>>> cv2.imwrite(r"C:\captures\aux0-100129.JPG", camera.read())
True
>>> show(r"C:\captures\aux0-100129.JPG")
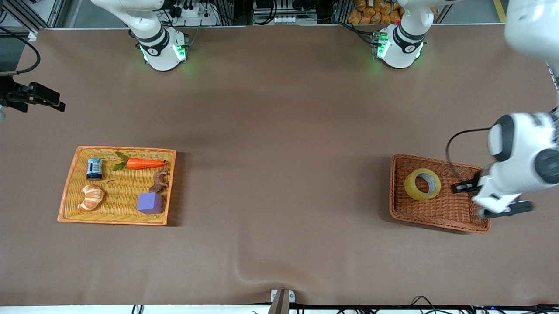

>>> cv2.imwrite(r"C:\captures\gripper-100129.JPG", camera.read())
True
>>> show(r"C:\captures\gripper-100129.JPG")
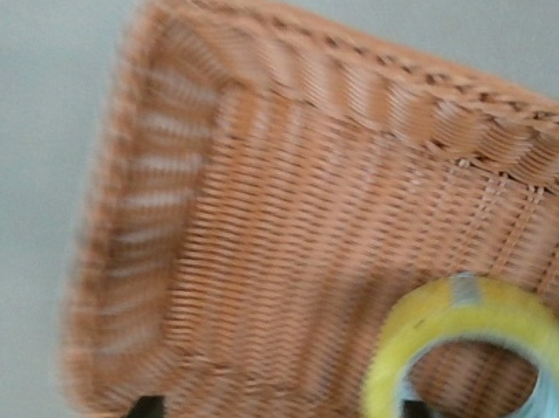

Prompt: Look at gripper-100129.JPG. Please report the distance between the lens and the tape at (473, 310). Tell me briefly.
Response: About 24.9cm from the camera.

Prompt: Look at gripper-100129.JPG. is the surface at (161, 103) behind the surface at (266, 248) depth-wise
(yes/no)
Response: No

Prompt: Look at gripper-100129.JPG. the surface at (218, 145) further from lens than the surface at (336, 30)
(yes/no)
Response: Yes

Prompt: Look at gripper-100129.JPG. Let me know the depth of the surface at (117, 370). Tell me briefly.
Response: 31.4cm, roughly.

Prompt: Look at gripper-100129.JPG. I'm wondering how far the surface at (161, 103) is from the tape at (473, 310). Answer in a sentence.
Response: I get 18.6cm.

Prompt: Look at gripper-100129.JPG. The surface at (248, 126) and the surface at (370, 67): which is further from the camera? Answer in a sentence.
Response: The farther one is the surface at (248, 126).

